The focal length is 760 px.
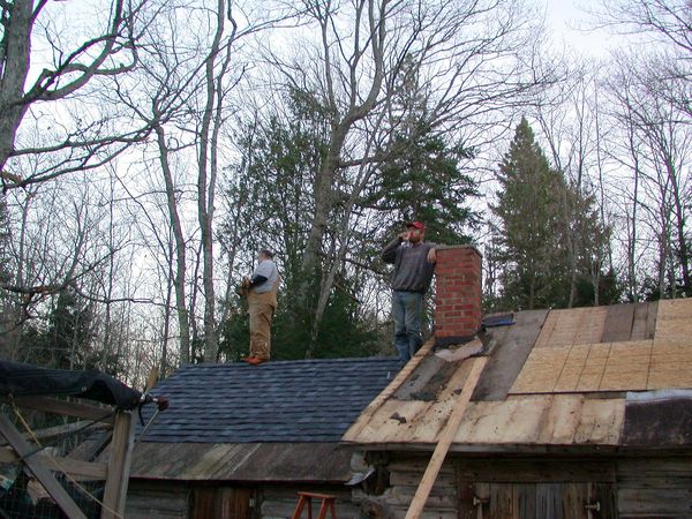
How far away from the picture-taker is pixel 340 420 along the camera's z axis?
10.2 m

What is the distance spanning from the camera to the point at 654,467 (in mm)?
6660

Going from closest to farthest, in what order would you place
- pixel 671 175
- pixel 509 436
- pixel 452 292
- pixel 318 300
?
pixel 509 436 < pixel 452 292 < pixel 318 300 < pixel 671 175

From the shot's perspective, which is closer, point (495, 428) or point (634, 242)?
point (495, 428)

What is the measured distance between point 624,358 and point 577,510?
1.83 metres

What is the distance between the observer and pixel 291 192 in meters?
23.9

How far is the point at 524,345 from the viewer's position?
9008mm

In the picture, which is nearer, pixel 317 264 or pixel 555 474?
pixel 555 474

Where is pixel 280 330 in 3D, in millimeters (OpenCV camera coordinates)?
(-1586, 1726, 18453)

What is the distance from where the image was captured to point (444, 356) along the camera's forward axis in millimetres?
9141

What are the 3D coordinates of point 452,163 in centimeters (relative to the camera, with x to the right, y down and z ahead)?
(350, -316, 2486)

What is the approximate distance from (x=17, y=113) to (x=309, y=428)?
5.30 meters

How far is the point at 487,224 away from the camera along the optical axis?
26594 millimetres

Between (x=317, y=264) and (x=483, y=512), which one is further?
(x=317, y=264)

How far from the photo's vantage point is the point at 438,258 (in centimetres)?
982

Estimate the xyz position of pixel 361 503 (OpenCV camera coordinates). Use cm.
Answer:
(16, 247, 769)

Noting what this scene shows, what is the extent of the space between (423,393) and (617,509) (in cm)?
225

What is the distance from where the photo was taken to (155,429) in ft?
36.9

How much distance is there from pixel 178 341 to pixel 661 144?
66.0 feet

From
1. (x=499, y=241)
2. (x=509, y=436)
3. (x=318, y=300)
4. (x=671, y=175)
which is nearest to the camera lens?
(x=509, y=436)

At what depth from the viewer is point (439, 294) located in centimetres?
965

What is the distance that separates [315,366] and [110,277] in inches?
795

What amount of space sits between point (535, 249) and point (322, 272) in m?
12.0
